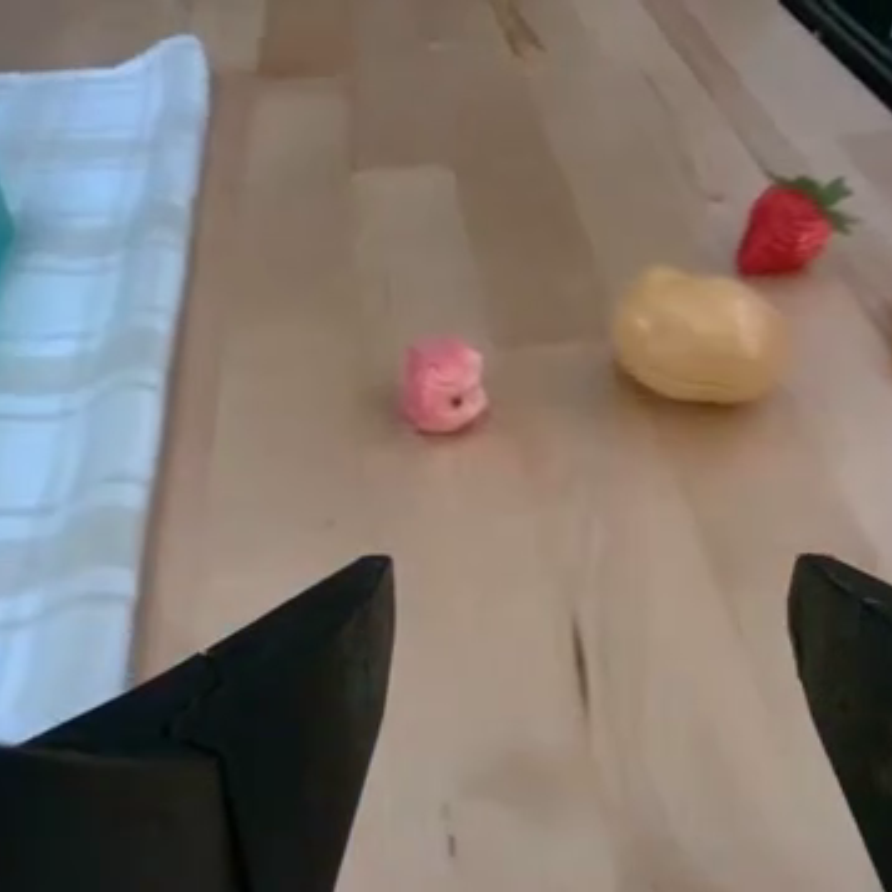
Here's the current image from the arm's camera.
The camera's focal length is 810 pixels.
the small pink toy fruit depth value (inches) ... 9.6
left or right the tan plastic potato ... right
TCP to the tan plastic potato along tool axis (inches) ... 5.7
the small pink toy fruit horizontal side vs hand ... left
